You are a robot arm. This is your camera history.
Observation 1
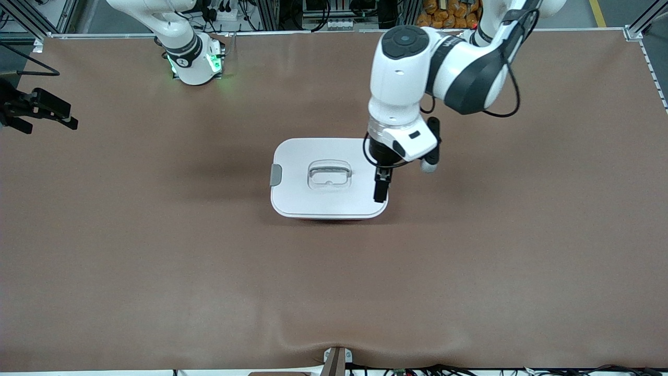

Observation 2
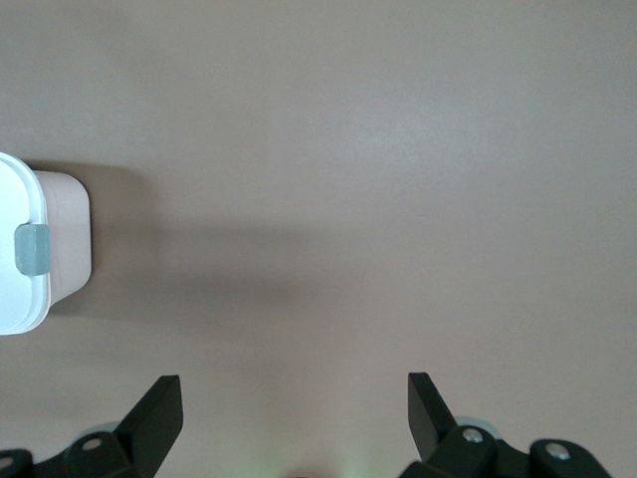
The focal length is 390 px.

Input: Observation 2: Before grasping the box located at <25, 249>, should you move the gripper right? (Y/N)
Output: N.
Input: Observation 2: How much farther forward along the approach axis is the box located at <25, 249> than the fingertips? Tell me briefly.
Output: 25 cm ahead.
